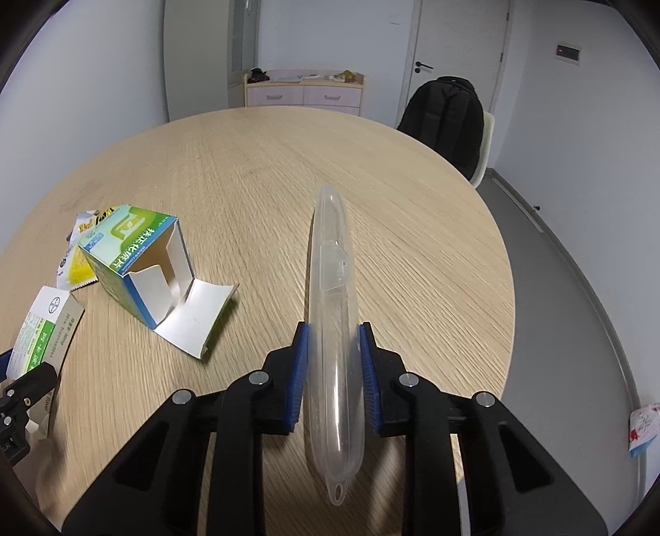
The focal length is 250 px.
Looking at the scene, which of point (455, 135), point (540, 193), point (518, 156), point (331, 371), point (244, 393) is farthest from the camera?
point (518, 156)

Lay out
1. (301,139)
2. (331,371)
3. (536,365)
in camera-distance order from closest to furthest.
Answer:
(331,371)
(301,139)
(536,365)

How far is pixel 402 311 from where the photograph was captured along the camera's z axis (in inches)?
5.82

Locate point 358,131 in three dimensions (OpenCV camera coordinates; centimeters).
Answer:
(3.7, -23.8, 39.6)

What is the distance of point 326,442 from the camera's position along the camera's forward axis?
87 mm

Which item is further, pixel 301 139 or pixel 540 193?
pixel 540 193

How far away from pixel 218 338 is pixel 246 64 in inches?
74.88

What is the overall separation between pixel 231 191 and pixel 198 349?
0.562ft

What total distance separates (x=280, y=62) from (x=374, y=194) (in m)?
2.102

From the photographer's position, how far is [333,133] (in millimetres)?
375

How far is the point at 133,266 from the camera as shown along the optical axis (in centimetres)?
9.8

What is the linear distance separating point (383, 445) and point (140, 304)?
142 millimetres

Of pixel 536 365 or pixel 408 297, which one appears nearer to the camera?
pixel 408 297

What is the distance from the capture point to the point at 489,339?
5.35 inches

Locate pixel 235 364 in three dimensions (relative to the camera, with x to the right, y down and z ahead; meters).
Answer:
(-0.052, 0.049, 0.117)

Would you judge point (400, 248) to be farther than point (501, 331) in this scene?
Yes

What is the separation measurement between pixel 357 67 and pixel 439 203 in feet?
6.913

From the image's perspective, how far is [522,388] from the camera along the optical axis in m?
0.788

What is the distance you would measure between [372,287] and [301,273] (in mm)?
46

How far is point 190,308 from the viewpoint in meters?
0.131

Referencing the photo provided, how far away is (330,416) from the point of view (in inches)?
3.74

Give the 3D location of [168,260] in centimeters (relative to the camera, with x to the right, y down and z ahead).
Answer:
(-9.4, -0.4, 11.9)

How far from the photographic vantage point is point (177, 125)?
1.486 ft
